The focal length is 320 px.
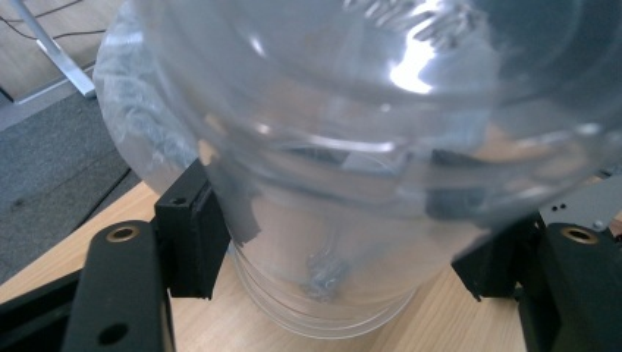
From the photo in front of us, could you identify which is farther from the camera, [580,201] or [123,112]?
[580,201]

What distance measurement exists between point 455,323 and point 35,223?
51.85 inches

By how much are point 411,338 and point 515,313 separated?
0.437 ft

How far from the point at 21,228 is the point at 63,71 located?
2.462 feet

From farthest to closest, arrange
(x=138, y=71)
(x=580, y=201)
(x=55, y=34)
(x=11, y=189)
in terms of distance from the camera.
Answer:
(x=55, y=34) → (x=11, y=189) → (x=580, y=201) → (x=138, y=71)

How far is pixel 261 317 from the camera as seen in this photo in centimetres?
36.5

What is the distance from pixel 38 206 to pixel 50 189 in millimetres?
66

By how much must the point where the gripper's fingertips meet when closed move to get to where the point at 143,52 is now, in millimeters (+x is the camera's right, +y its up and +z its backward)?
(-114, 85, -83)

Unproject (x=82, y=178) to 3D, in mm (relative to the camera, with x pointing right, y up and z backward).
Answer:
(-853, -7, -1180)

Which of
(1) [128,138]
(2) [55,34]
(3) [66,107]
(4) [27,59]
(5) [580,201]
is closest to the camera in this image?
(1) [128,138]

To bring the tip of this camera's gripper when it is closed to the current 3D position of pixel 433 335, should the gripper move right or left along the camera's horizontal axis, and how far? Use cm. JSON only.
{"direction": "right", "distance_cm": 13.0}

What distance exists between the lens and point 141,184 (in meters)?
0.454

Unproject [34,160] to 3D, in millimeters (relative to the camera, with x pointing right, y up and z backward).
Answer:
(-1065, 61, -1215)

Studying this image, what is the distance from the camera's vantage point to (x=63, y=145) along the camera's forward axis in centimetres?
125.4

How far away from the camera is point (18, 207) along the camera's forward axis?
1.108 m

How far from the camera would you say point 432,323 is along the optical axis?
1.209 ft

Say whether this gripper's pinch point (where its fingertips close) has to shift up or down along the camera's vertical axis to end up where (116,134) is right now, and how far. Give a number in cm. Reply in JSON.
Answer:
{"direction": "up", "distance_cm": 3.0}

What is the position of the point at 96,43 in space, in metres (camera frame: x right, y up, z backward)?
(-1.077, 0.667, -1.581)

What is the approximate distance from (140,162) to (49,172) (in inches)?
53.60

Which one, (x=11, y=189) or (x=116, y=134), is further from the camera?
(x=11, y=189)

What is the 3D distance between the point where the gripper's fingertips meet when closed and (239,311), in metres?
0.309

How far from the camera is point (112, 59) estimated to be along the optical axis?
0.186 metres

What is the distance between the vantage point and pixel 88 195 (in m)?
1.143

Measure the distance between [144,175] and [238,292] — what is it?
254 mm

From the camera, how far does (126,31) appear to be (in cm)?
20.0

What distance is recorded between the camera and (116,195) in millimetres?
1153

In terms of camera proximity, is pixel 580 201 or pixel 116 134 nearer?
pixel 116 134
